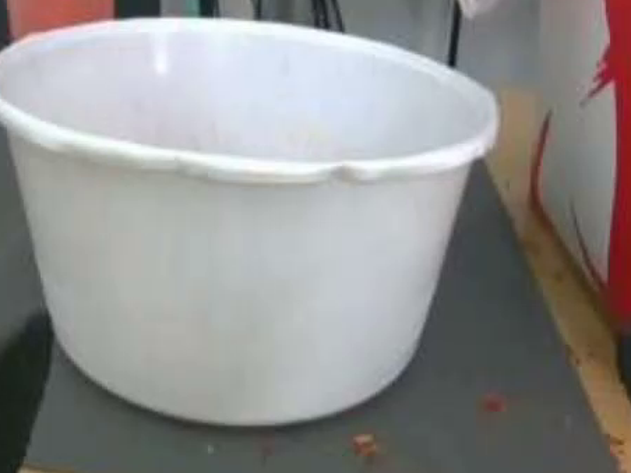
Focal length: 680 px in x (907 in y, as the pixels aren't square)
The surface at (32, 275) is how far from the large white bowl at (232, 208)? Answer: 19.8 centimetres
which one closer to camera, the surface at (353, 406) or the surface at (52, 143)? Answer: the surface at (52, 143)
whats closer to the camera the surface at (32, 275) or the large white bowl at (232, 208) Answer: the large white bowl at (232, 208)
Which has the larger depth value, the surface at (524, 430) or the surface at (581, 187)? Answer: the surface at (581, 187)
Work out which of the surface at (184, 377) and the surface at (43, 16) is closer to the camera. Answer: the surface at (184, 377)
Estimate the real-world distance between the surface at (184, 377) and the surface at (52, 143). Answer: 7.9 centimetres
